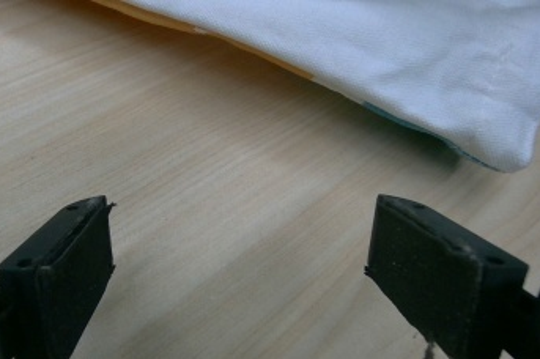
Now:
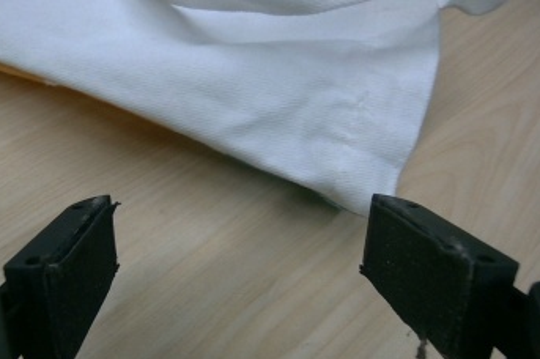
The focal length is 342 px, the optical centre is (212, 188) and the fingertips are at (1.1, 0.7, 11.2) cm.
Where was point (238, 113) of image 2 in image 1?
[383, 62]
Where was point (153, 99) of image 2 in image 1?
[303, 47]
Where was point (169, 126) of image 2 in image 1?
[315, 73]
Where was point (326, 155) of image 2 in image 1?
[467, 105]
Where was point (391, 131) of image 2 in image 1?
[534, 84]
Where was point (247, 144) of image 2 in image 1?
[391, 92]
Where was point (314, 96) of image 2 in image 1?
[455, 49]
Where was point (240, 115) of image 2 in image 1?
[385, 64]
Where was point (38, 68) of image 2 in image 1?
[191, 15]
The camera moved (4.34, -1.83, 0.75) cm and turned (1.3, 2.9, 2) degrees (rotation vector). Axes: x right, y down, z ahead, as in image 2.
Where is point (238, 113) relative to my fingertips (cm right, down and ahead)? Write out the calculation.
In image 1: (383, 62)
Lens distortion: small
Corrected for the turn = (383, 62) rotated by (-1.3, -2.9, -2) degrees = (356, 68)
Parallax in x = 356 − 238 = 118 px
Pixels from centre = 356 − 212 = 144 px
Depth = (focal length × move right − pixels from centre × move ahead) / parallax = (342 × 4.34 − 144 × 0.75) / 118 = (1484.28 − 108) / 118 = 1376.28 / 118 = 11.7 cm
Right of the camera = (x − centre x) × depth / focal length = (238 − 212) × 11.7 / 342 = 0.9 cm
Down from the camera = (y − centre y) × depth / focal length = (113 − 188) × 11.7 / 342 = -2.6 cm
Offset = (right, down, depth) − fingertips = (0.9, -2.6, 11.7) − (1.1, 0.7, 11.2) = (-0.2, -3.3, 0.5) cm
Would closing now pinch that exact spot? no
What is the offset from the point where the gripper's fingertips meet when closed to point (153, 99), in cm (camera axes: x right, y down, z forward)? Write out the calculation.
In image 1: (303, 47)
Lens distortion: small
Corrected for the turn = (303, 47) rotated by (-1.3, -2.9, -2) degrees = (279, 55)
Parallax in x = 279 − 153 = 126 px
Pixels from centre = 279 − 212 = 67 px
Depth = (focal length × move right − pixels from centre × move ahead) / parallax = (342 × 4.34 − 67 × 0.75) / 126 = (1484.28 − 50.25) / 126 = 1434.03 / 126 = 11.4 cm
Right of the camera = (x − centre x) × depth / focal length = (153 − 212) × 11.4 / 342 = -2.0 cm
Down from the camera = (y − centre y) × depth / focal length = (99 − 188) × 11.4 / 342 = -3.0 cm
Offset = (right, down, depth) − fingertips = (-2.0, -3.0, 11.4) − (1.1, 0.7, 11.2) = (-3.1, -3.7, 0.2) cm
Would closing now pinch that exact spot? no
